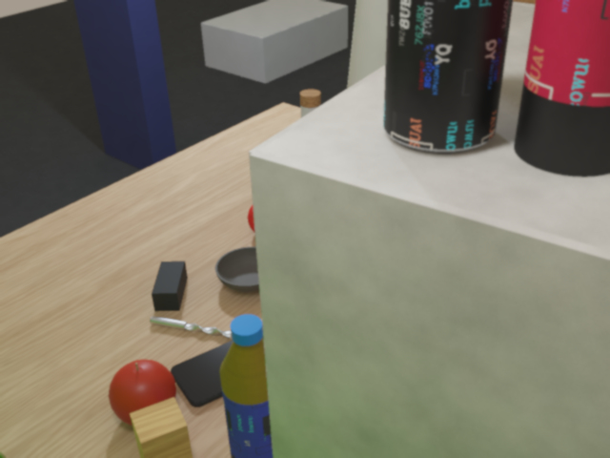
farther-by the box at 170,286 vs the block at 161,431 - 10.1 inches
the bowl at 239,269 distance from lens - 40.3 inches
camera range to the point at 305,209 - 15.3 inches
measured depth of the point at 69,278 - 40.4 inches
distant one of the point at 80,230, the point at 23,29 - the point at 23,29
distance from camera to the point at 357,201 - 14.4 inches
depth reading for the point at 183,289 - 38.7 inches
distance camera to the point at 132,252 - 42.4 inches
